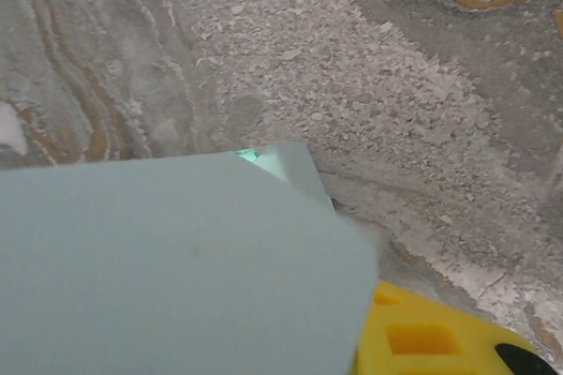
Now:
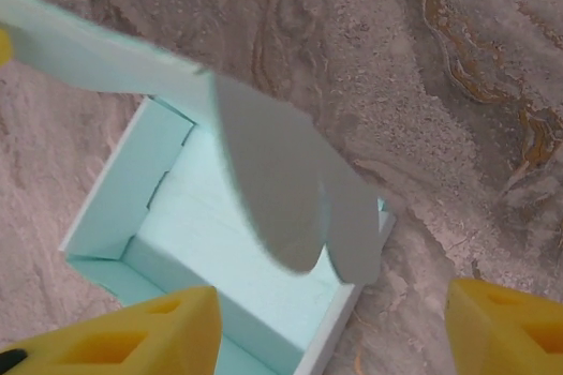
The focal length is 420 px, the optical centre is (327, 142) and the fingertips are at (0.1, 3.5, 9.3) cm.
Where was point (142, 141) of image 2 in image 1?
out of view
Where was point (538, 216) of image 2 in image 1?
out of view
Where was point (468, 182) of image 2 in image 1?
[486, 173]
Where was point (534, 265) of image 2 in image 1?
out of view
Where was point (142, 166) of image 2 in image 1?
out of view
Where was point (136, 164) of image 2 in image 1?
out of view
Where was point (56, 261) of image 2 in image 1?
out of view
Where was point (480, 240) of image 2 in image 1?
[532, 269]
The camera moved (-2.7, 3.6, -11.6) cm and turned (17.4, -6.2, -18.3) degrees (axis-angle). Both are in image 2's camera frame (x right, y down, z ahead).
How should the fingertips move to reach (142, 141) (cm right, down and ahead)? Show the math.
Same point in image 1: out of view, so can't triangulate
Depth by eye ≈ 24.8 cm
Right of the camera = (x − centre x) × depth ÷ focal length = (142 − 327) × 24.8 ÷ 420 = -10.9 cm
Down from the camera = (y − centre y) × depth ÷ focal length = (141 − 142) × 24.8 ÷ 420 = -0.1 cm
From the fingertips = (right, down, depth) − fingertips = (-10.9, -0.1, 24.8) − (0.1, 3.5, 9.3) = (-11.0, -3.6, 15.5) cm
Is that point where the fingertips would close? no
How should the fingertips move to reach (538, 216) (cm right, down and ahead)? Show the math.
Same point in image 1: out of view, so can't triangulate
Depth by eye ≈ 20.2 cm
Right of the camera ≈ 10.3 cm
Down from the camera ≈ 3.6 cm
From the fingertips = (right, down, depth) − fingertips = (10.3, 3.6, 20.2) − (0.1, 3.5, 9.3) = (10.2, 0.1, 10.9) cm
Is that point where the fingertips would close? no
